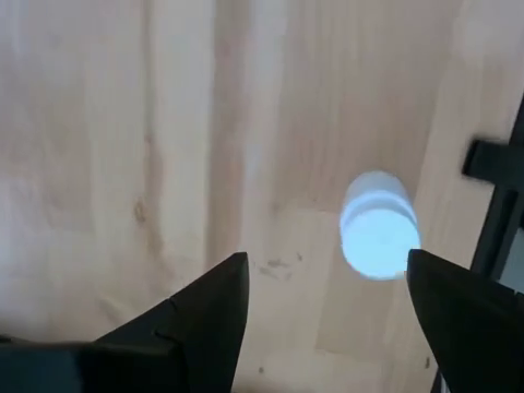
Left or right of the claw is the black frame rail near (509,218)?
Answer: right
